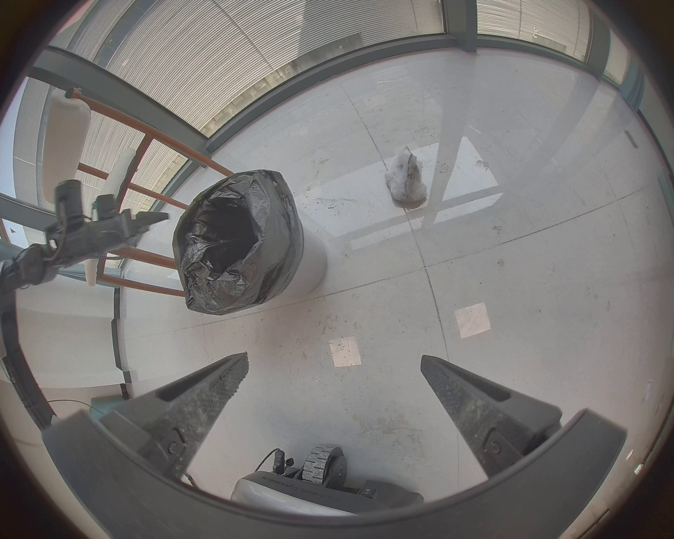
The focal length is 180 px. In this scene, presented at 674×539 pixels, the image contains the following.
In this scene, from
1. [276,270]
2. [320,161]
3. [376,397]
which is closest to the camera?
[276,270]

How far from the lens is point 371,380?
378mm

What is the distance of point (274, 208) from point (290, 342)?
36.4cm

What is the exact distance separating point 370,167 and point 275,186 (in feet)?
1.01

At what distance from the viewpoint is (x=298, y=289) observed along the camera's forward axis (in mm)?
426

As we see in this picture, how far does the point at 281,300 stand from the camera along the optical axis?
49.7cm

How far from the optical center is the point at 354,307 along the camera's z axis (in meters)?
0.42

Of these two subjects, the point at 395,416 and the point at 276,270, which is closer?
the point at 276,270

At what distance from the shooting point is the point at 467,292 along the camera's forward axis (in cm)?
33.3

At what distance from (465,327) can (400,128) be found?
55.8cm

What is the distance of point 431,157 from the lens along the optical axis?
397mm

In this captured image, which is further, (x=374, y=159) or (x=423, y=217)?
(x=374, y=159)

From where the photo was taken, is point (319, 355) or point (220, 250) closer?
point (220, 250)

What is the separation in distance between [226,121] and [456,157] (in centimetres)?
110.8

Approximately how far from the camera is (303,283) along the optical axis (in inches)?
16.43

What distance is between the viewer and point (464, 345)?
31.7 cm

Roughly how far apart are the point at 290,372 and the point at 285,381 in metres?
0.04

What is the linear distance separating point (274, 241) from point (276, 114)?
820mm

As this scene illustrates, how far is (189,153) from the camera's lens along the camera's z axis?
0.45m

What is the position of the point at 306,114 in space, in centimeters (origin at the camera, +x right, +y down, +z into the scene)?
(-11.6, -62.2, 58.5)

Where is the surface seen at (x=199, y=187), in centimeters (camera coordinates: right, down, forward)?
(-74.1, -45.3, 79.9)

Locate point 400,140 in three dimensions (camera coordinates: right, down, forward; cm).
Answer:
(18.3, -37.0, 43.4)

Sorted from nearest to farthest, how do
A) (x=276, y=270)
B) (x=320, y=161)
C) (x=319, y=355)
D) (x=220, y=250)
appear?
(x=276, y=270) → (x=220, y=250) → (x=319, y=355) → (x=320, y=161)
